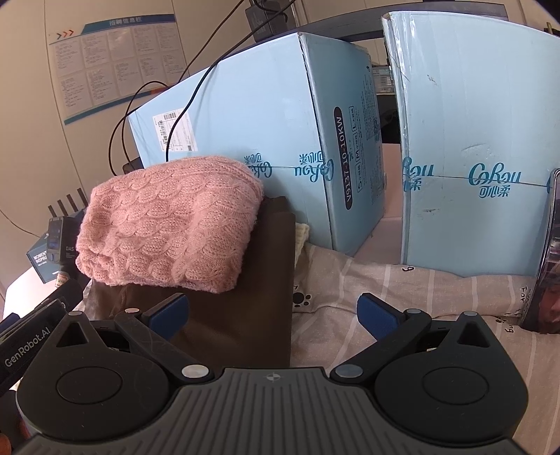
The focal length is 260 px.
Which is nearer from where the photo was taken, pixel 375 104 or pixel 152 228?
pixel 152 228

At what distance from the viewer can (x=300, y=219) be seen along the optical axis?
300 mm

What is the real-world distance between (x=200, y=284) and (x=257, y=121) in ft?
0.597

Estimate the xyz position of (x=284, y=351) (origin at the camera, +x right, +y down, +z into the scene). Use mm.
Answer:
(11, 94, 194)

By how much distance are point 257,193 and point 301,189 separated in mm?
57

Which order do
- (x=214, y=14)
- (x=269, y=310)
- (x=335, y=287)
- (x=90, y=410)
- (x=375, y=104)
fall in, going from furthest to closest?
(x=214, y=14) → (x=375, y=104) → (x=335, y=287) → (x=269, y=310) → (x=90, y=410)

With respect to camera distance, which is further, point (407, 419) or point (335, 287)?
point (335, 287)

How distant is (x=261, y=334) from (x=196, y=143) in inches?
11.25

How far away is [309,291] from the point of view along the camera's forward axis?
0.269 meters

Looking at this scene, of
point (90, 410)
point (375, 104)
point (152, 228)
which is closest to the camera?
point (90, 410)

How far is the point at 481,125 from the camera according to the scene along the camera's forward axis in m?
0.140

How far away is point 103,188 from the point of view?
25.3 centimetres

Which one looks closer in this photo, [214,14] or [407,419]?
[407,419]

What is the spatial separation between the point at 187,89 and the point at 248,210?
221 mm

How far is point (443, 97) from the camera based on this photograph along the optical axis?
0.146 m

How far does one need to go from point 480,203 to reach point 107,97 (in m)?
2.038

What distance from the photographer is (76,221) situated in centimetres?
32.4

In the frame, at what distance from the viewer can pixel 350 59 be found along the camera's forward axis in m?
0.247

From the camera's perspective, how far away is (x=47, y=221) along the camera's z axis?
1.210 metres

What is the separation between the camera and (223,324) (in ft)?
0.651

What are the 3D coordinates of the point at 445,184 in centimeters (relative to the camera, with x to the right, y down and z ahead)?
(14.5, -4.1, 18.0)

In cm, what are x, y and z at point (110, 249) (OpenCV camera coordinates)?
(-15.2, 1.5, 21.5)

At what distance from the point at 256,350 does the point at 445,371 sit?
0.529 ft
